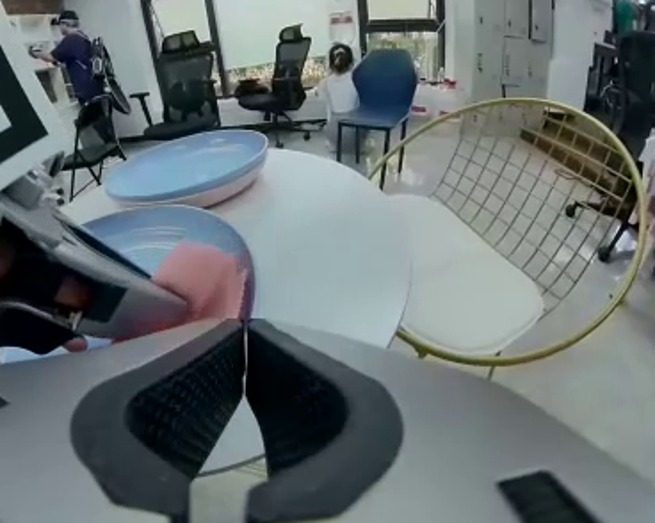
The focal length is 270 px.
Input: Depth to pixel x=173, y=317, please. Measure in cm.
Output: ~14.1 centimeters
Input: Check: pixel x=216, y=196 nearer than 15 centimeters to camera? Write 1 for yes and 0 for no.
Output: 0
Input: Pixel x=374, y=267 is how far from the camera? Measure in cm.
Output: ~22.9 centimeters
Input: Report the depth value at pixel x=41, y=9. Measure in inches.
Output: ~39.8 inches
